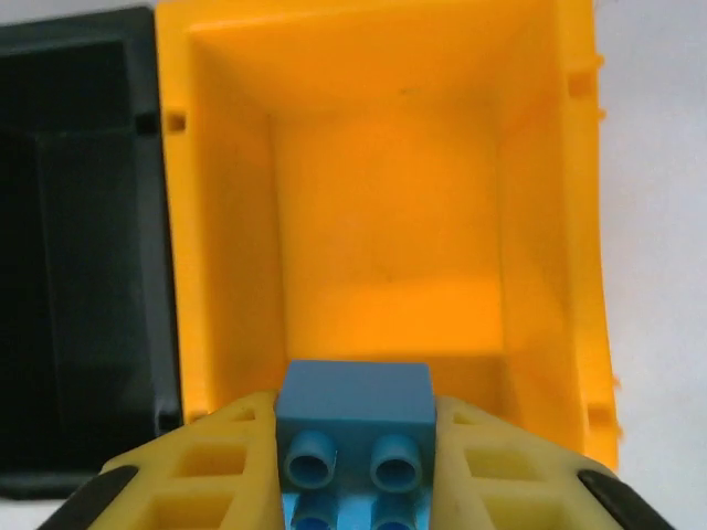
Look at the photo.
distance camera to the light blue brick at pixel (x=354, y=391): 3.1 inches
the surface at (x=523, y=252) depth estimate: 6.2 inches
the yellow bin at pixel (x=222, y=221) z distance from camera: 5.5 inches
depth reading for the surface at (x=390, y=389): 3.1 inches
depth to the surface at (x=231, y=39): 5.1 inches
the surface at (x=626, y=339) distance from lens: 7.3 inches
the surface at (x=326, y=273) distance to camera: 7.7 inches
